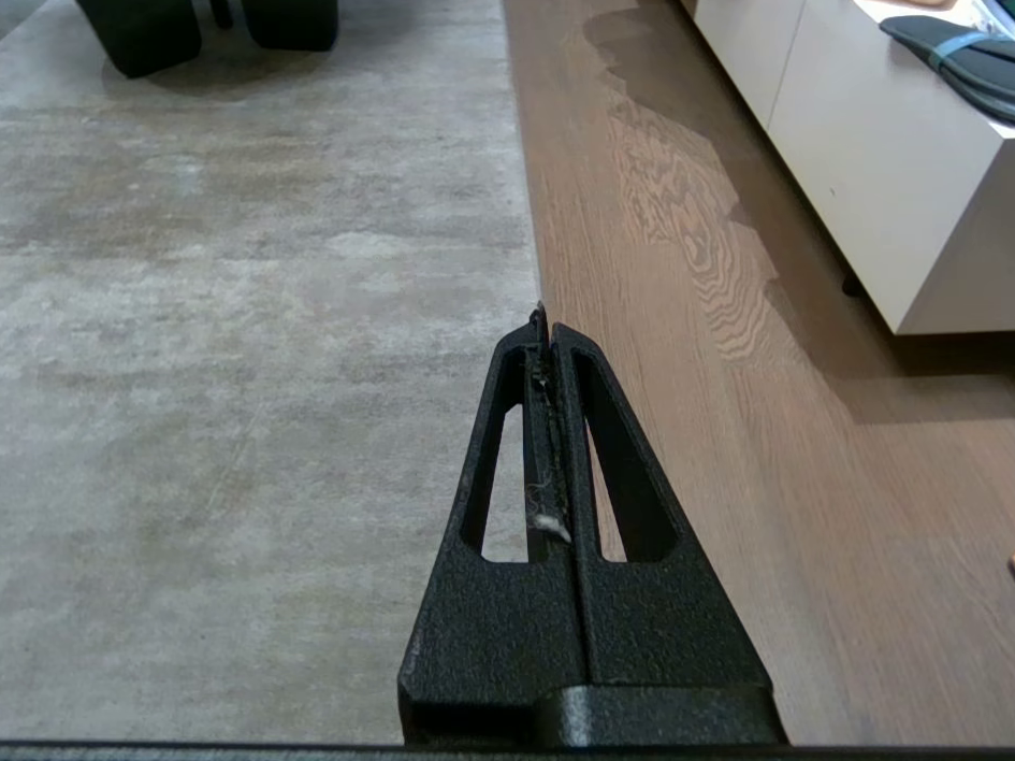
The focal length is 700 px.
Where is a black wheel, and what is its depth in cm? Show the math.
Position in the image: (287, 23)
Edges: (246, 19), (337, 19)
Span in pixels = 337 - 246 = 91 px
Actual span ≈ 23.9 cm
Depth = focal length × actual span / span in pixels = 700 × 23.9 / 91 = 183.8 cm
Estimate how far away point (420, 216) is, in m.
1.32
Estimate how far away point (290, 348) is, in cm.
108.5
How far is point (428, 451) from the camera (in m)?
0.95
